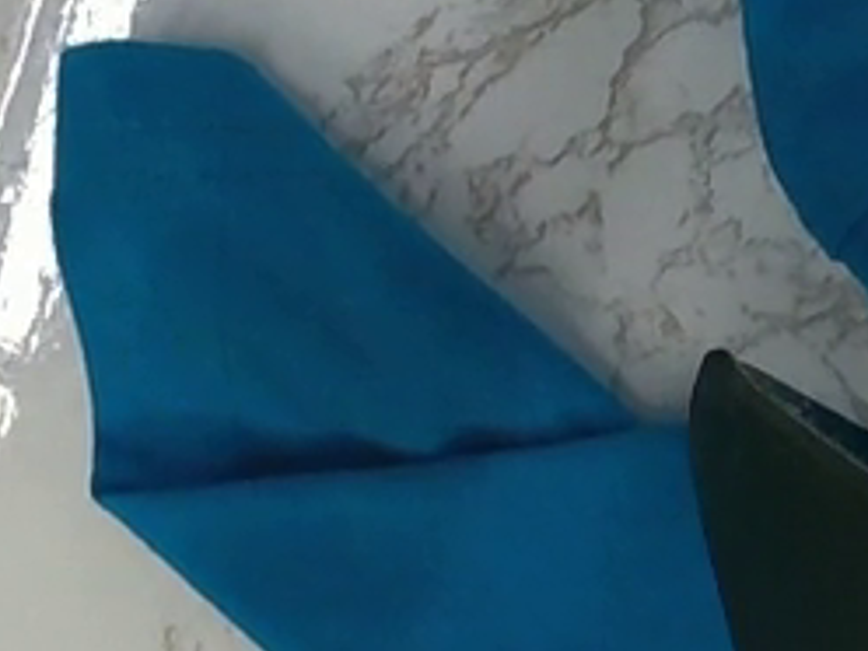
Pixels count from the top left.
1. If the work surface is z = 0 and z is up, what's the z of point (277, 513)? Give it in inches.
0.6
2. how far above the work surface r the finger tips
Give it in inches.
2.3
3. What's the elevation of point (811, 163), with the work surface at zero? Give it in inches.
1.2
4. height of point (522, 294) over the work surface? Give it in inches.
0.0
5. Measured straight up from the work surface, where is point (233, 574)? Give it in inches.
0.7
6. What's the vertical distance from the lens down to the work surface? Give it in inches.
7.8
